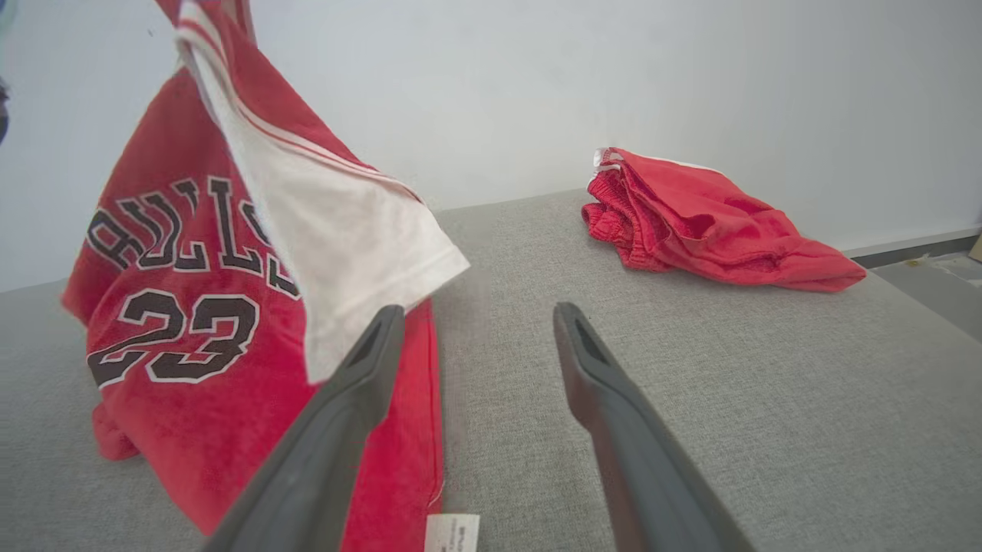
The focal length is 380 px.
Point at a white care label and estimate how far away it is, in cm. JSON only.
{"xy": [451, 527], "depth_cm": 15.5}
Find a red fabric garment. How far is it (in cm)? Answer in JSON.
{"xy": [680, 221], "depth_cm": 24.7}
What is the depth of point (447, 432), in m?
0.193
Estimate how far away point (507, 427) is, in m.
0.193
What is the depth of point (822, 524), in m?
0.143
